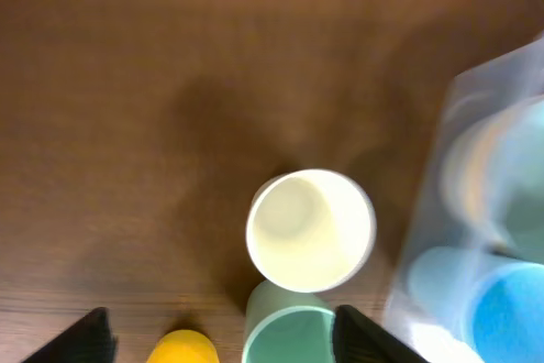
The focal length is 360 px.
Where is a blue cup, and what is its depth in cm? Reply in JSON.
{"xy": [497, 298], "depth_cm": 24.4}
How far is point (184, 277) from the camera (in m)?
0.31
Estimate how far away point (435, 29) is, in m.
0.28
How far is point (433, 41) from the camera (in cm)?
28.6
